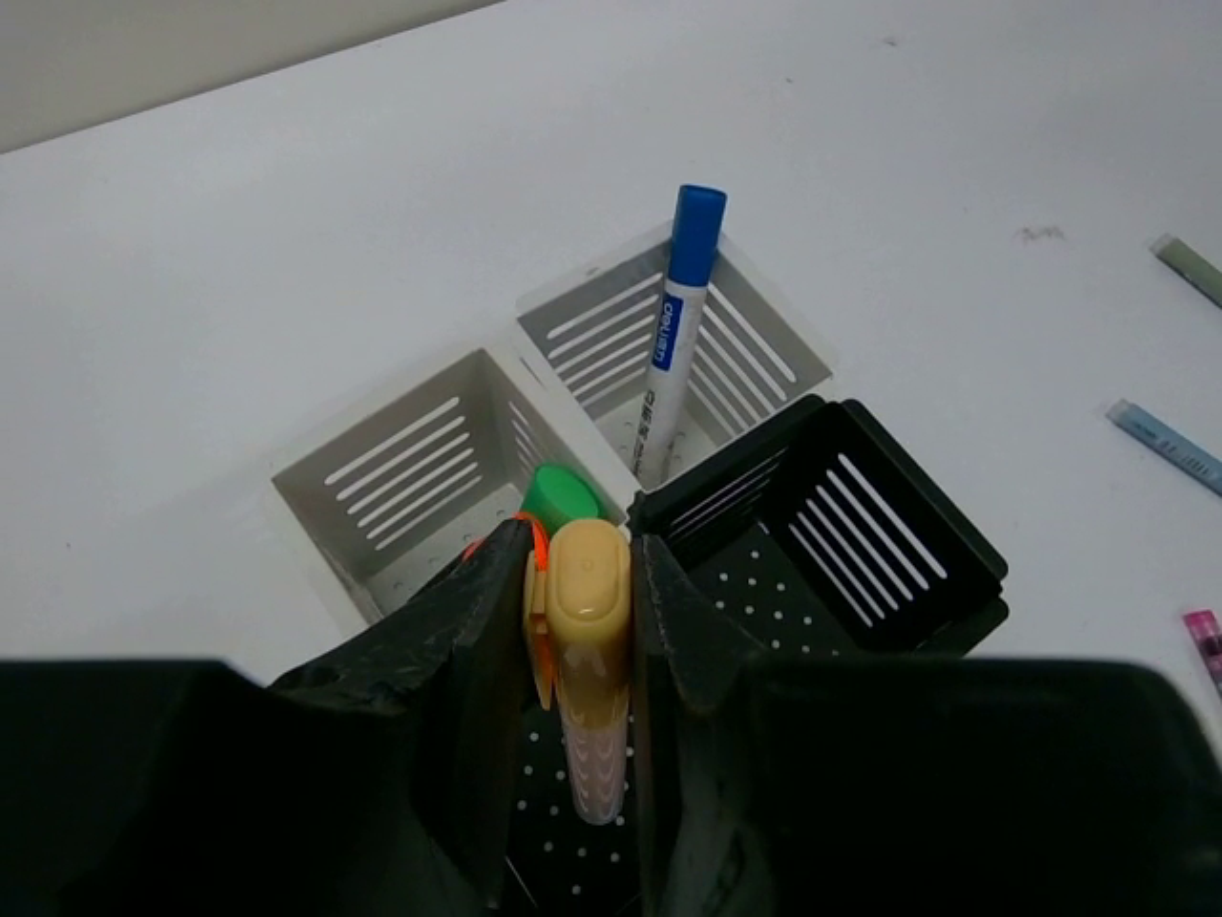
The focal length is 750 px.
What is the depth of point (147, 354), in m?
0.35
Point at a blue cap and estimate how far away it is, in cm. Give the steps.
Location: (701, 205)
Opposite edges: (685, 283), (704, 187)
Apparent size = sqrt((704 - 685)^2 + (283 - 187)^2) = 98 px
Actual size ≈ 3.1 cm
Depth = focal length * actual size / apparent size = 750 * 3.1 / 98 = 23.7 cm
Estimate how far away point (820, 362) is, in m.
0.24
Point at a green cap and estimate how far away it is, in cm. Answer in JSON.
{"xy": [562, 497], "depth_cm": 22.2}
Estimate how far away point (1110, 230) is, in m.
0.41
